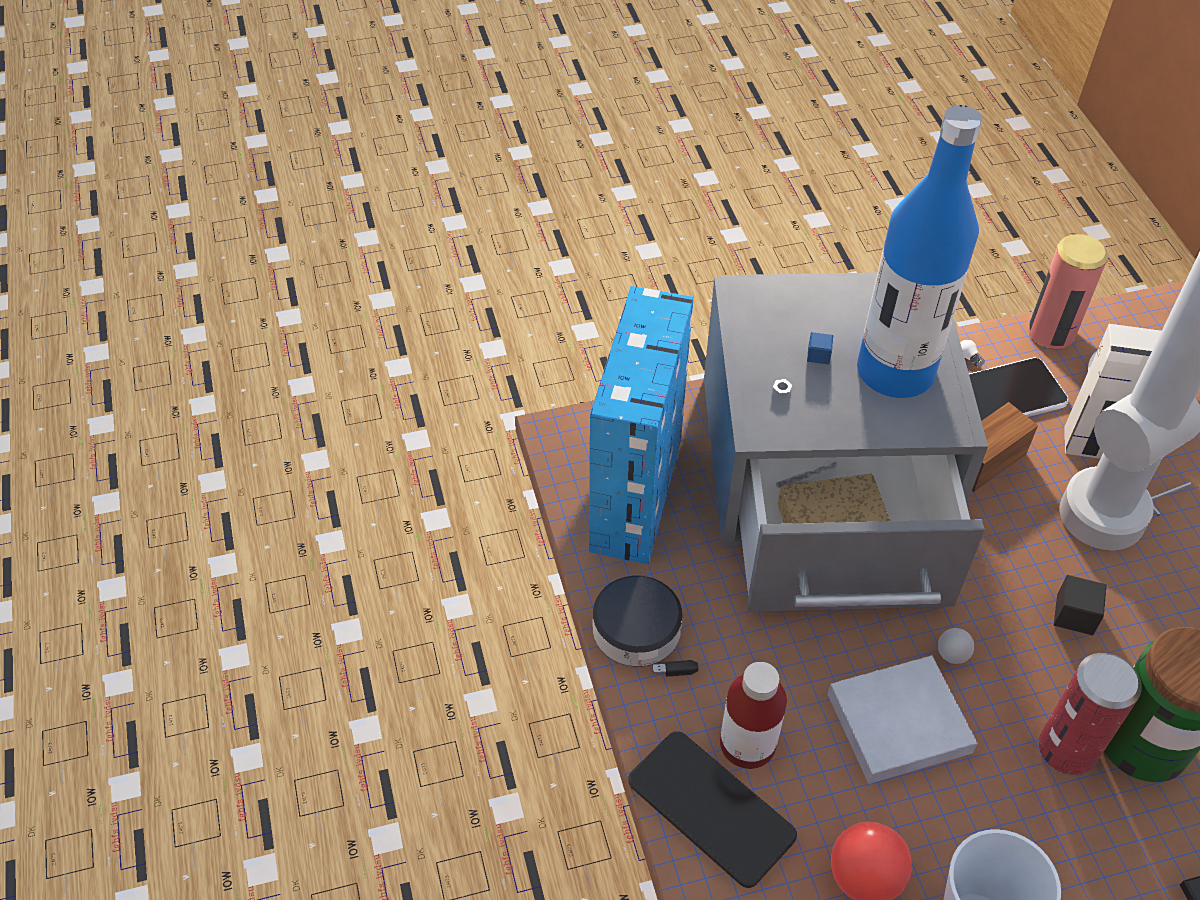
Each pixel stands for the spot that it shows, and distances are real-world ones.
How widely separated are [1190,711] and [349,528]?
1.365 meters

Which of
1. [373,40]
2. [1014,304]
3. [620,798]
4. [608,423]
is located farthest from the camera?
[373,40]

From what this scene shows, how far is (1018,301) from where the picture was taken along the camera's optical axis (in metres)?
2.507

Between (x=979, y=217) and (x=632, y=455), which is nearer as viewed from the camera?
(x=632, y=455)

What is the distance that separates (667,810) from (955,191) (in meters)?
0.584

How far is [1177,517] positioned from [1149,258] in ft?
4.264

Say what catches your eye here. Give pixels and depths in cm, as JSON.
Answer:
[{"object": "nut", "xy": [782, 385], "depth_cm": 132.2}, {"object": "bulb", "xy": [972, 353], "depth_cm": 154.6}]

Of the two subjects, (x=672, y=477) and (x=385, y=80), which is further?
(x=385, y=80)

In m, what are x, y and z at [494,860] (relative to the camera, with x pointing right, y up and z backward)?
(-0.141, -0.548, -1.851)

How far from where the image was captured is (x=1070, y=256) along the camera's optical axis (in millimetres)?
1474

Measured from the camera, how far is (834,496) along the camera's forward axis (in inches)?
54.46

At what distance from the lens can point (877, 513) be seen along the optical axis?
1.371 m

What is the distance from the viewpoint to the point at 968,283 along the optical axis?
253.4cm

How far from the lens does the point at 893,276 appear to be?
1215 mm

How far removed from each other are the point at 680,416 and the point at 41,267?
5.243 ft

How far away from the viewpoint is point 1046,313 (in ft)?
5.041

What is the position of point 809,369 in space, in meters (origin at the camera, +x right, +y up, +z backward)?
(0.203, 0.078, -1.340)

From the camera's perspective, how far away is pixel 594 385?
2.373m
